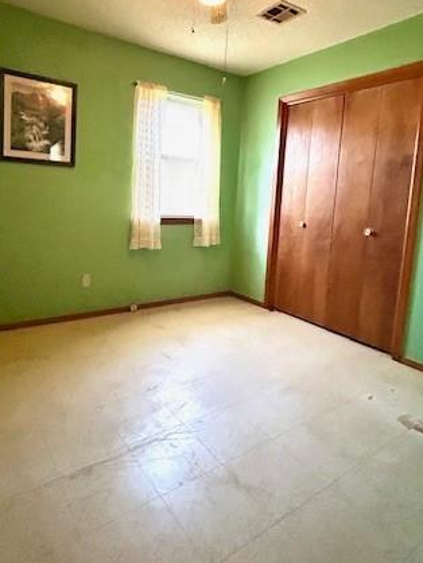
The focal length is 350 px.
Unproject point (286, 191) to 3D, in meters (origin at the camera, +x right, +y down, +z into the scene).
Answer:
(0.72, -0.91, 3.40)

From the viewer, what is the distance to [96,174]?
284 centimetres

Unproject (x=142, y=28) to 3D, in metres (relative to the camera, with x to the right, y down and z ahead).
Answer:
(-0.55, -2.02, 2.46)

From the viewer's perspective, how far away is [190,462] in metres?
1.62

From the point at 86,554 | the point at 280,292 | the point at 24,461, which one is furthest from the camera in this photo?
the point at 280,292

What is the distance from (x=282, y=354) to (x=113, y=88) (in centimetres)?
257

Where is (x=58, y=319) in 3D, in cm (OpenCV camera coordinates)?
(-131, 30, 295)

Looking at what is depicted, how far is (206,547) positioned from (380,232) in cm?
235

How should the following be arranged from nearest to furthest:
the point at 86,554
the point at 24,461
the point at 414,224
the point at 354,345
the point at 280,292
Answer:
the point at 86,554, the point at 24,461, the point at 414,224, the point at 354,345, the point at 280,292

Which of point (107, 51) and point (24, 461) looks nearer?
point (24, 461)

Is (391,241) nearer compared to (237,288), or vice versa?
(391,241)

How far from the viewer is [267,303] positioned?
12.2 ft

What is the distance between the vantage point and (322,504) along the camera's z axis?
1491mm

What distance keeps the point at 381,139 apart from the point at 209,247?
1899 mm

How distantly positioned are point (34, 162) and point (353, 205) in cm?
259

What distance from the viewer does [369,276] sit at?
2.89 meters

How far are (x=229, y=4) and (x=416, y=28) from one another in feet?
4.32

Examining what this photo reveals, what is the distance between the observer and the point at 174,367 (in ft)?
7.93

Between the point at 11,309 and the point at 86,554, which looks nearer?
the point at 86,554

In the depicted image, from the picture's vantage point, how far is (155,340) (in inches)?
110

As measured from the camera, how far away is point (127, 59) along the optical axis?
2.75m

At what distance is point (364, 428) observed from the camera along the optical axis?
6.45 ft

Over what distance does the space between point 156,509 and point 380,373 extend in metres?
1.79
